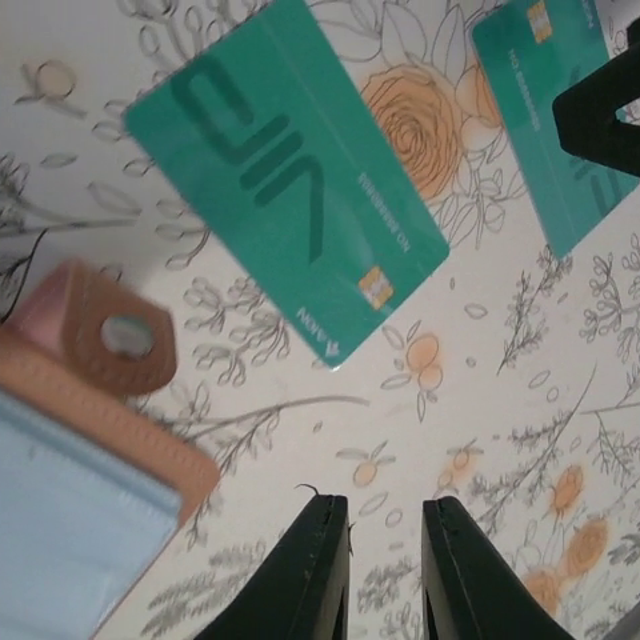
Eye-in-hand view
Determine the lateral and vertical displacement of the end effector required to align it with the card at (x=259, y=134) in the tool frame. It's 3.2 cm left and 5.3 cm up.
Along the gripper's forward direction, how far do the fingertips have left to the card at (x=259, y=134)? About 7.5 cm.
